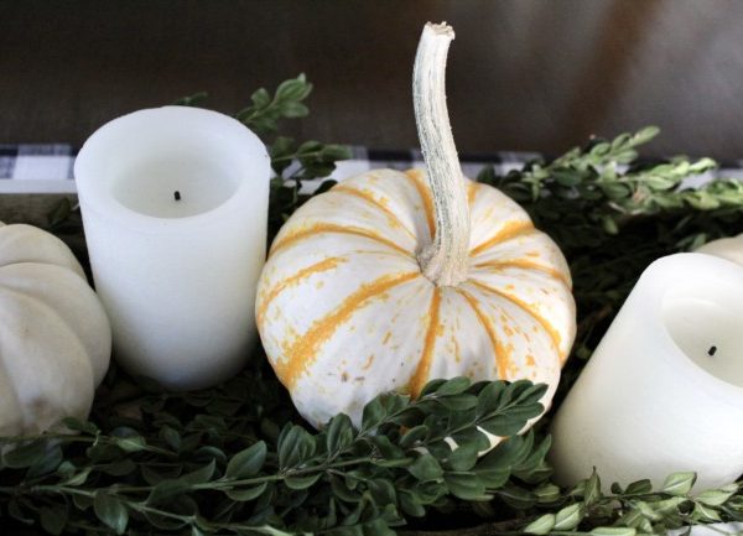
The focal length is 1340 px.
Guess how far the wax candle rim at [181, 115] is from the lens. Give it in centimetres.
Roughly 54 cm.
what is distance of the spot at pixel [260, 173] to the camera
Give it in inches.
Roughly 20 in.
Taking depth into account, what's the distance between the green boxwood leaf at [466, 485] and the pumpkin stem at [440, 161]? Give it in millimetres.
Roughly 122 mm.
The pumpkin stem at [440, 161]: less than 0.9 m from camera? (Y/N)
Y.
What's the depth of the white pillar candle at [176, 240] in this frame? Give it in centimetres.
Roughly 50 cm.
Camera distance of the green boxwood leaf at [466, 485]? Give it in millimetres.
Roughly 462 mm.
